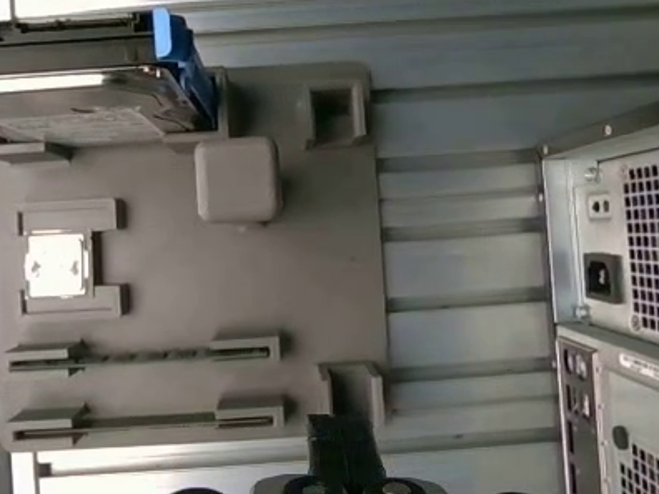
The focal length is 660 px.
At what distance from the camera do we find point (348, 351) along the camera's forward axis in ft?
1.23

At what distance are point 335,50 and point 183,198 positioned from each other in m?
0.12

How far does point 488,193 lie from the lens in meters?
0.38

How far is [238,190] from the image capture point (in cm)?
22.8

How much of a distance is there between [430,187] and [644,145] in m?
0.12

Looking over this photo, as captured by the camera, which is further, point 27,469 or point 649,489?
point 27,469

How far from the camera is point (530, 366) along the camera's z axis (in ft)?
1.27

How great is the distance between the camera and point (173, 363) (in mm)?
367

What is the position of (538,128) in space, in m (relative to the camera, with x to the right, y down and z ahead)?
(0.120, -0.068, 0.382)

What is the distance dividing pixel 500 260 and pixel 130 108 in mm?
226

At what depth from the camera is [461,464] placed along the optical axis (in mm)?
386

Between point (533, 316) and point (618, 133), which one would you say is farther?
point (533, 316)

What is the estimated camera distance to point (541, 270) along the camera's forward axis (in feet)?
1.26

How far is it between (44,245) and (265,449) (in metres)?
0.17

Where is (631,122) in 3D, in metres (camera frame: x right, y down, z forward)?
(0.126, -0.052, 0.278)

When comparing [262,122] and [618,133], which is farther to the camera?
[262,122]

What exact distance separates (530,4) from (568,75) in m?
0.05

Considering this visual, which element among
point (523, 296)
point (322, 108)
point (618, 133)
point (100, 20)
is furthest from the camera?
point (523, 296)

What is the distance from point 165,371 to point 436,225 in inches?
6.82

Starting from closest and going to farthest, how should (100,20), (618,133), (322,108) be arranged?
(100,20) → (618,133) → (322,108)

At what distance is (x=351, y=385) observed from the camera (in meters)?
0.36

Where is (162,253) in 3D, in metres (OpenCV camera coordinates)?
(-0.093, 0.004, 0.364)

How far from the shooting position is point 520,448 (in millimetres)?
388
